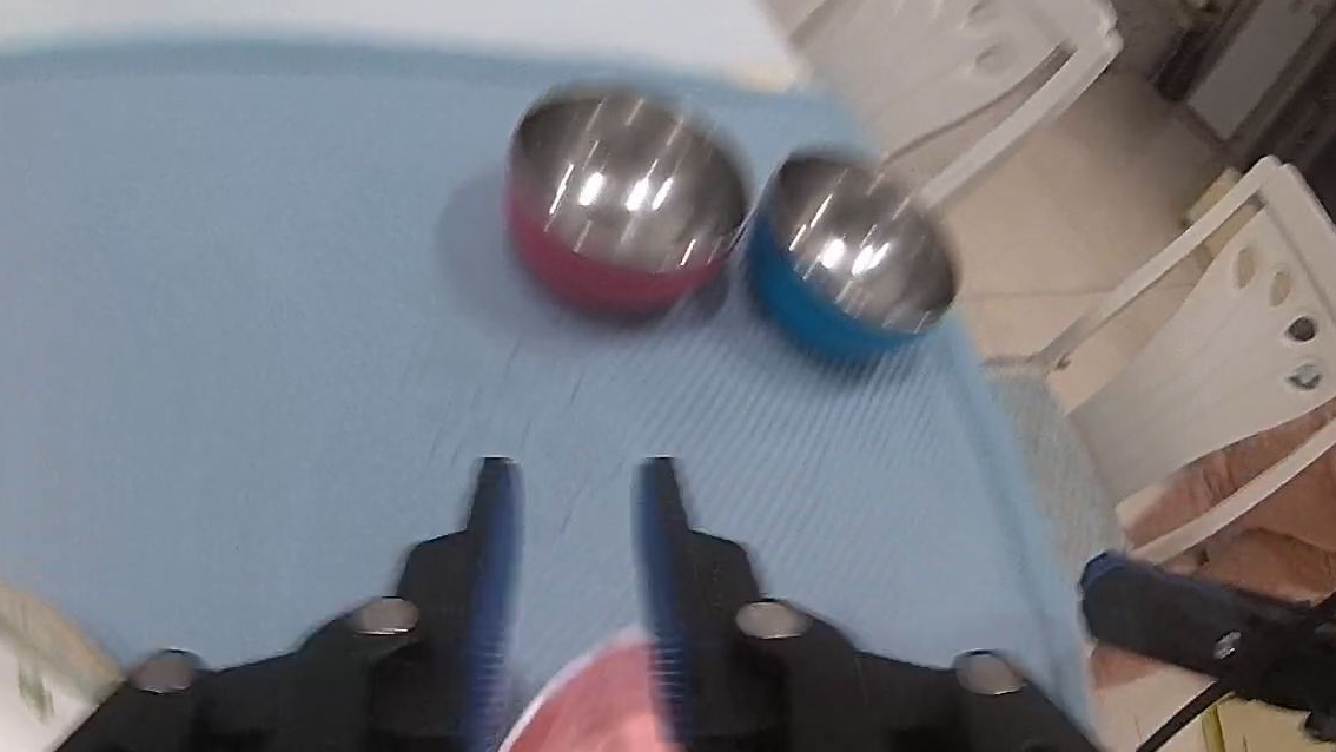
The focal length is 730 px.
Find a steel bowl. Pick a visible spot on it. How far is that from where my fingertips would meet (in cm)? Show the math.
Where the fingertips would meet: at (571, 484), depth ≈ 13.1 cm
Steel bowl: at (628, 206), depth ≈ 37.4 cm
Ahead = object depth - fingertip depth = 37.4 - 13.1 = 24.3 cm
Right of the fingertips ≈ 2.9 cm
Down from the fingertips ≈ -8.1 cm
Total distance = sqrt(ahead^2 + right^2 + down^2) = sqrt(24.3^2 + 2.9^2 + (-8.1)^2) = 25.8 cm
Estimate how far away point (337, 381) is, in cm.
29.9
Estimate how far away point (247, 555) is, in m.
0.246
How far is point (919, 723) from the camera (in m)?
0.061
